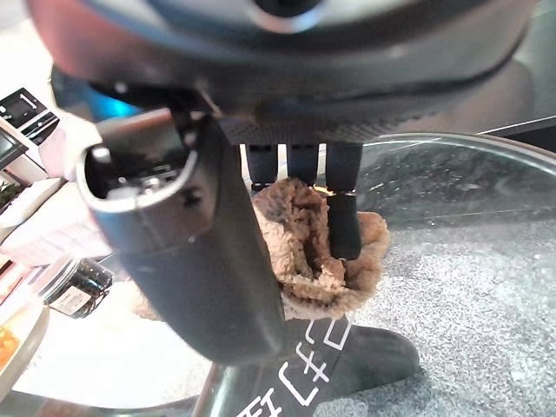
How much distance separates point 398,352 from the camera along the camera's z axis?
12.6cm

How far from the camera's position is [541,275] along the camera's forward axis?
0.379ft

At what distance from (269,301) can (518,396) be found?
0.348ft

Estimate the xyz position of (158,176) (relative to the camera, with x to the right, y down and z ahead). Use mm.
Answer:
(-25, -8, 55)

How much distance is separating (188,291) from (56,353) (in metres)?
0.373

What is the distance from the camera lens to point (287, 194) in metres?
0.113

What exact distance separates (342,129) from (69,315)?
0.388 m

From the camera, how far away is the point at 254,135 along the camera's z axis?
0.074 meters

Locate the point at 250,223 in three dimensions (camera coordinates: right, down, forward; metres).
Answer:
(-0.007, 0.002, 0.068)

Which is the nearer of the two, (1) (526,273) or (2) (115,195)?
(2) (115,195)

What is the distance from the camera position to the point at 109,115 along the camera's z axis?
0.169 ft

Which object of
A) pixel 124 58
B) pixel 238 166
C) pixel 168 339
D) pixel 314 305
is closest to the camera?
pixel 124 58

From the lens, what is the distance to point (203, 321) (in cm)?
6.8

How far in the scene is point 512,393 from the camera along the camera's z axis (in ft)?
0.323

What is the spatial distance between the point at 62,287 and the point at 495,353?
1.252 ft

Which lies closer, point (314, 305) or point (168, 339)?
point (314, 305)

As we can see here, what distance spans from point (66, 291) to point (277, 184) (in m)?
0.316

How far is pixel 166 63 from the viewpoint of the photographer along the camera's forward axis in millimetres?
45

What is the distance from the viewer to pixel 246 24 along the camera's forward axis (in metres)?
0.040

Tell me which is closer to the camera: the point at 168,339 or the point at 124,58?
the point at 124,58

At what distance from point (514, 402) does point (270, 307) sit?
10.4 cm

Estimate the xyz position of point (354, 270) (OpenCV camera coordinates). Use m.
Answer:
(0.032, 0.023, 0.108)

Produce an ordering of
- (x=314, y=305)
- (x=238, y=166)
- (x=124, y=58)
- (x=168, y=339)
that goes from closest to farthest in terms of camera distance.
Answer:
(x=124, y=58)
(x=238, y=166)
(x=314, y=305)
(x=168, y=339)
